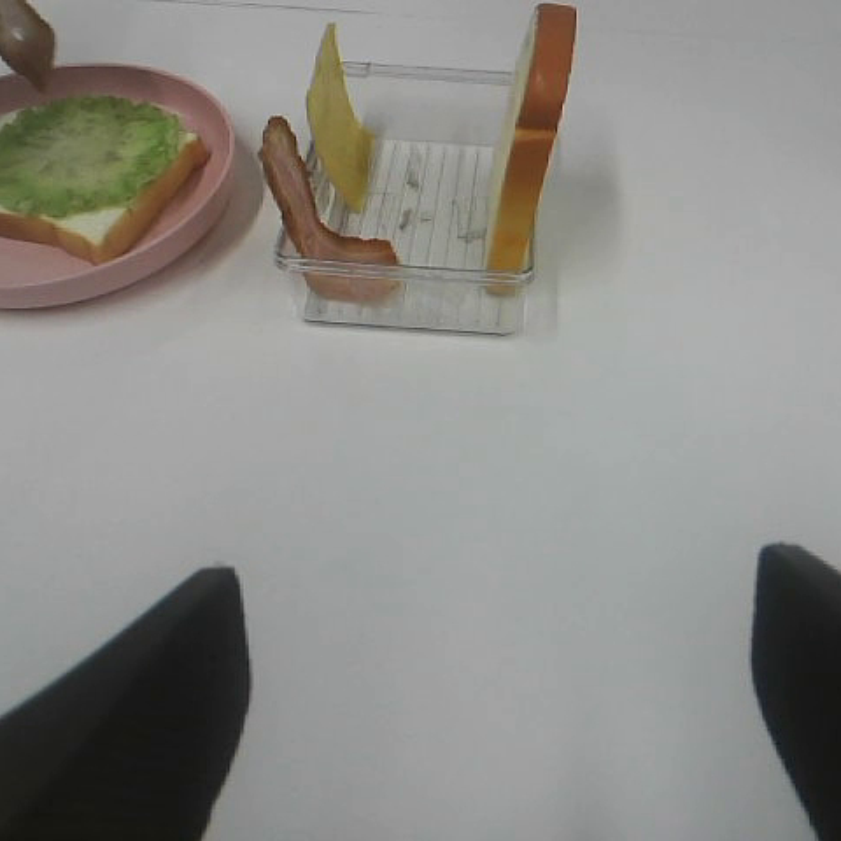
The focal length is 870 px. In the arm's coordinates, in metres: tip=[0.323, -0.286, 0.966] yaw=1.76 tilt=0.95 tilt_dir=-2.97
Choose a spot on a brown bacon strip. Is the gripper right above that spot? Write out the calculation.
Brown bacon strip: pixel (286, 174)
Where the gripper would land: (451, 839)
Error right in the picture ≈ -0.087 m
Error up in the picture ≈ 0.295 m
Picture right, in the arm's axes = (cos(yaw), sin(yaw)) = (cos(1.76), sin(1.76)) = (-0.188, 0.982)
Picture up, in the arm's axes = (-sin(yaw), cos(yaw)) = (-0.982, -0.188)
Move = error right · picture right + error up · picture up = -0.087 · (-0.188, 0.982) + 0.295 · (-0.982, -0.188) = (-0.273, -0.141) m
New position = tip + move = (0.323, -0.286) + (-0.273, -0.141) = (0.050, -0.427) m
Length of the move = √((-0.273)² + (-0.141)²) = 0.307 m
Lined up (within 0.02 m)? 0.307 ≥ 0.02, so no
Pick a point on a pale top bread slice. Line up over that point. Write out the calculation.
Pale top bread slice: pixel (540, 86)
Where the gripper would land: (451, 839)
Error right in the picture ≈ 0.036 m
Error up in the picture ≈ 0.303 m
Picture right, in the arm's axes = (cos(yaw), sin(yaw)) = (cos(1.76), sin(1.76)) = (-0.188, 0.982)
Picture up, in the arm's axes = (-sin(yaw), cos(yaw)) = (-0.982, -0.188)
Move = error right · picture right + error up · picture up = 0.036 · (-0.188, 0.982) + 0.303 · (-0.982, -0.188) = (-0.304, -0.022) m
New position = tip + move = (0.323, -0.286) + (-0.304, -0.022) = (0.019, -0.308) m
Length of the move = √((-0.304)² + (-0.022)²) = 0.305 m
Lined up already (within 0.02 m)? 0.305 ≥ 0.02, so no
